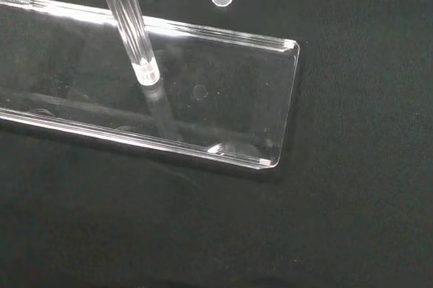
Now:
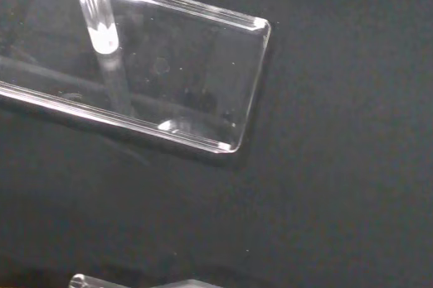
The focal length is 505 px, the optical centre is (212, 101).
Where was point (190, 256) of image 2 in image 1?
[241, 268]
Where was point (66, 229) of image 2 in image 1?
[125, 249]
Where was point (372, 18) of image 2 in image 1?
[399, 29]
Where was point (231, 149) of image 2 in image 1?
[271, 164]
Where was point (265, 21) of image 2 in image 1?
[294, 42]
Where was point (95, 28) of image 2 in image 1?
[138, 63]
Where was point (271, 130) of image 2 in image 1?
[309, 143]
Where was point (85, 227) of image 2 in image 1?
[142, 245]
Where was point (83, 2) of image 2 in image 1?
[125, 42]
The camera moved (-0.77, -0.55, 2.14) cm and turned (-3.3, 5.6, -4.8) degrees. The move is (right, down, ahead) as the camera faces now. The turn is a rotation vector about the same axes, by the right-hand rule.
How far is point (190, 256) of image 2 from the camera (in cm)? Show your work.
Match in image 1: (241, 268)
Lens distortion: small
Without the rotation = (241, 268) rotated by (3.3, -5.6, 4.8) degrees = (179, 236)
Disparity in y = 236 − 256 = -20 px
Pixels from centre = 236 − 101 = 135 px
Depth = (focal length × move down − pixels from centre × move ahead) ÷ disparity = (505 × (-0.55) − 135 × 2.14) ÷ (-20) = (-277.75 − 288.9) ÷ (-20) = -566.65 ÷ (-20) = 28.3 cm
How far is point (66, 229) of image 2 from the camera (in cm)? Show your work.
Match in image 1: (125, 249)
Lens distortion: small
Without the rotation = (125, 249) rotated by (3.3, -5.6, 4.8) degrees = (64, 211)
Disparity in y = 211 − 229 = -18 px
Pixels from centre = 211 − 101 = 110 px
Depth = (focal length × move down − pixels from centre × move ahead) ÷ disparity = (505 × (-0.55) − 110 × 2.14) ÷ (-18) = (-277.75 − 235.4) ÷ (-18) = -513.15 ÷ (-18) = 28.5 cm
